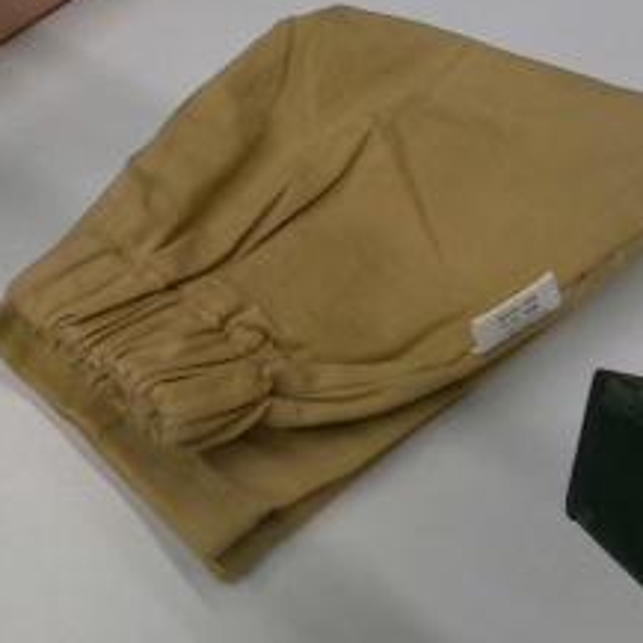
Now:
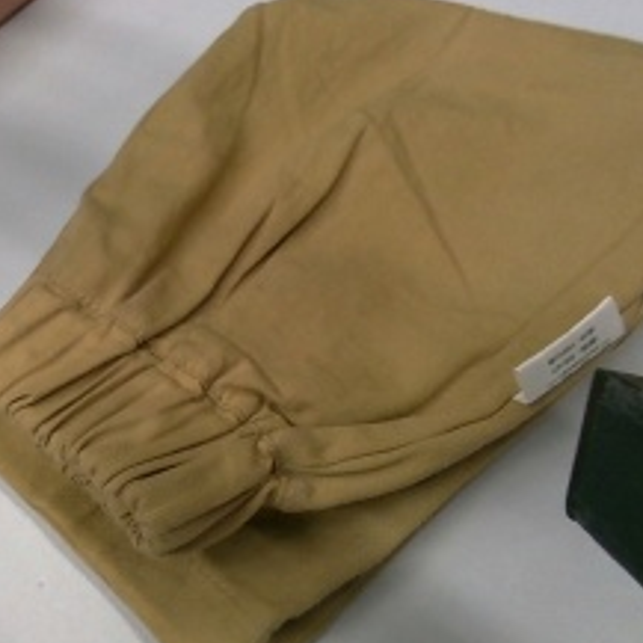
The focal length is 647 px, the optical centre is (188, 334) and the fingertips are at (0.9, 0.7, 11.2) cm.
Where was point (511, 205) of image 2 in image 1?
[485, 204]
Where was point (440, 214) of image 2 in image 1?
[427, 207]
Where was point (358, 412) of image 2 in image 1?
[344, 354]
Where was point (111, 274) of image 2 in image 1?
[148, 227]
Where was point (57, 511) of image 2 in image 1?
[85, 418]
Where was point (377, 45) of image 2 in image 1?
[390, 63]
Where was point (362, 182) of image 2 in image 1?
[366, 174]
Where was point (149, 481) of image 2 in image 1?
[173, 384]
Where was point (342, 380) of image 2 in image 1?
[333, 329]
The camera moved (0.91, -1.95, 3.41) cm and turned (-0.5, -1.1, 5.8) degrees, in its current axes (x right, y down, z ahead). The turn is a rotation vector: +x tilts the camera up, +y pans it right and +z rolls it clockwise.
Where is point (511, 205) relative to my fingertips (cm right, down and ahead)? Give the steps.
Match in image 1: (485, 204)
Lens distortion: small
Without the rotation = (485, 204) rotated by (0.5, 1.1, -5.8) degrees = (486, 167)
Parallax in y = 167 - 205 = -38 px
Pixels from centre = 167 - 334 = -167 px
Depth = (focal length × move down - pixels from centre × move ahead) / parallax = (647 × (-1.95) - (-167) × 3.41) / (-38) = (-1261.65 - (-569.47)) / (-38) = -692.18 / (-38) = 18.2 cm
Right of the camera = (x - centre x) × depth / focal length = (511 - 188) × 18.2 / 647 = 9.1 cm
Down from the camera = (y - centre y) × depth / focal length = (205 - 334) × 18.2 / 647 = -3.6 cm
From the fingertips = (right, down, depth) - fingertips = (9.1, -3.6, 18.2) - (0.9, 0.7, 11.2) = (8.2, -4.3, 7.0) cm
Would the fingertips close on that exact spot? no
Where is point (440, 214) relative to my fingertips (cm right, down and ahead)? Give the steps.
Match in image 1: (427, 207)
Lens distortion: small
Without the rotation = (427, 207) rotated by (0.5, 1.1, -5.8) degrees = (427, 176)
Parallax in y = 176 - 214 = -38 px
Pixels from centre = 176 - 334 = -158 px
Depth = (focal length × move down - pixels from centre × move ahead) / parallax = (647 × (-1.95) - (-158) × 3.41) / (-38) = (-1261.65 - (-538.78)) / (-38) = -722.87 / (-38) = 19.0 cm
Right of the camera = (x - centre x) × depth / focal length = (440 - 188) × 19.0 / 647 = 7.4 cm
Down from the camera = (y - centre y) × depth / focal length = (214 - 334) × 19.0 / 647 = -3.5 cm
From the fingertips = (right, down, depth) - fingertips = (7.4, -3.5, 19.0) - (0.9, 0.7, 11.2) = (6.5, -4.2, 7.8) cm
Would the fingertips close on that exact spot? no
